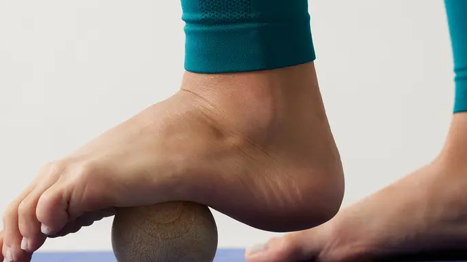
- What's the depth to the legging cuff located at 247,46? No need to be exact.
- 959 millimeters.
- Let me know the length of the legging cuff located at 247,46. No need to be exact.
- 79 millimeters.
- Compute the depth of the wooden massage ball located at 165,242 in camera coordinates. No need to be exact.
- 900 millimeters.
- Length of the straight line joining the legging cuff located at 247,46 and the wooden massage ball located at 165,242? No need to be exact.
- 139 millimeters.
